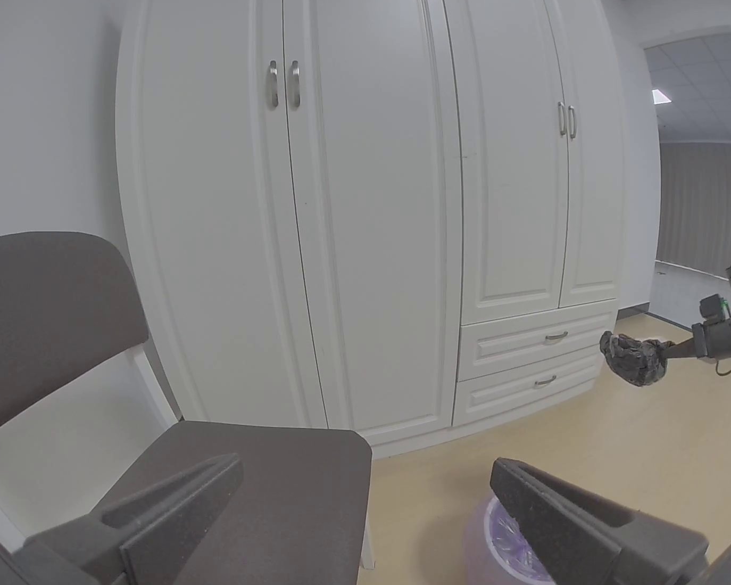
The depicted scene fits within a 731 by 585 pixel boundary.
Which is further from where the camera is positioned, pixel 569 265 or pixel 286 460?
pixel 569 265

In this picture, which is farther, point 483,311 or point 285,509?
point 483,311

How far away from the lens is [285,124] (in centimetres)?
53.2

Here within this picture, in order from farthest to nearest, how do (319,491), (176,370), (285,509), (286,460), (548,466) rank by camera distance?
(548,466)
(176,370)
(286,460)
(319,491)
(285,509)

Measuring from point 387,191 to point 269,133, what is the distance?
0.285 metres

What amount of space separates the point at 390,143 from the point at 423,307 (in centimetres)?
40.4

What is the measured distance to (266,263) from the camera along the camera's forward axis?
1.940ft

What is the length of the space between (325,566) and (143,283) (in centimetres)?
65.3

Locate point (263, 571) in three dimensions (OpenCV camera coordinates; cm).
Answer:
(-10.1, 26.5, 17.3)

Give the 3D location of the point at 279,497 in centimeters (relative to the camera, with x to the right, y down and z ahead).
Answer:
(-10.5, 24.2, 26.5)

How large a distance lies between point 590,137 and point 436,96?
1.925 ft

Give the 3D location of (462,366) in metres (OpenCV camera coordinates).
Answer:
(0.292, 0.217, 0.777)

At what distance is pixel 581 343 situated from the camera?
2.920 ft

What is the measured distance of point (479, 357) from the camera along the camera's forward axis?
78.4cm

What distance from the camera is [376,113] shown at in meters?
0.567

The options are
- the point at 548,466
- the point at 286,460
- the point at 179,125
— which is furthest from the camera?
the point at 548,466

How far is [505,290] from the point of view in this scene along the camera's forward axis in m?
0.752

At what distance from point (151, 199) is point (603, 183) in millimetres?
1325

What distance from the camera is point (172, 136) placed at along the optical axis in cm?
48.0

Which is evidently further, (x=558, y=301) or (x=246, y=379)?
(x=558, y=301)

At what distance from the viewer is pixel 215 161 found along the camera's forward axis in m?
0.517

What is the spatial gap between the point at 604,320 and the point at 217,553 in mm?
1348

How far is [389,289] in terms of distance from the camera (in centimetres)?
67.2
